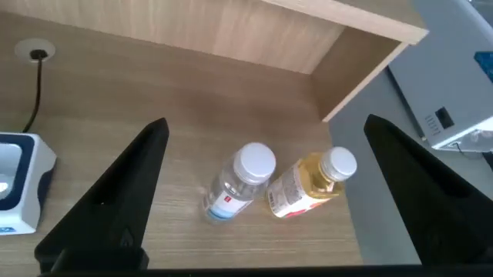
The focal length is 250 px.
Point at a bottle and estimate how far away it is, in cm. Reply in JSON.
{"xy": [306, 185], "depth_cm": 33.2}
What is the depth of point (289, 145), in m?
0.524
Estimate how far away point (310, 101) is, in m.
0.605
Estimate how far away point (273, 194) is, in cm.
41.1
